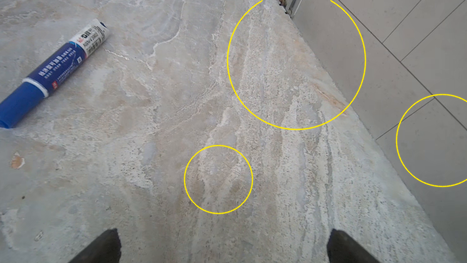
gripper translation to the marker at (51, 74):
left by 0.138 meters, up by 0.041 meters and forward by 0.114 meters
